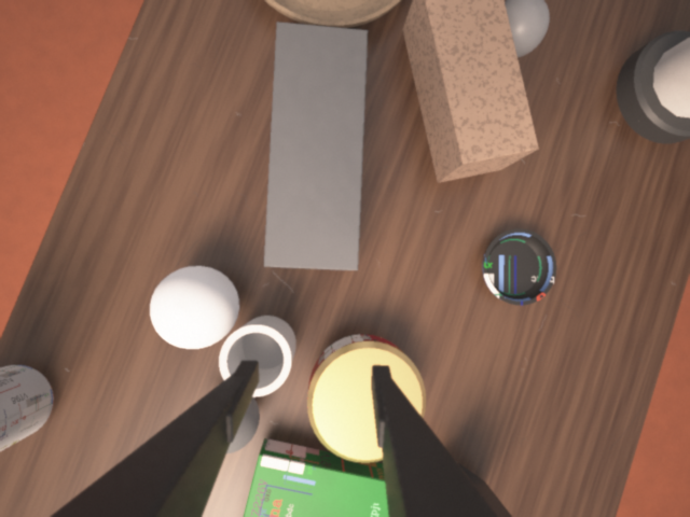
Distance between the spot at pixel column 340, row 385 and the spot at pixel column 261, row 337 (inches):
2.9
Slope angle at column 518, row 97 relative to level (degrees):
0
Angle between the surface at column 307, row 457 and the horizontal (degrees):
90
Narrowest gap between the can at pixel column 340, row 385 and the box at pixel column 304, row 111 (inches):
2.0
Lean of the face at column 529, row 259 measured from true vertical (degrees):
90
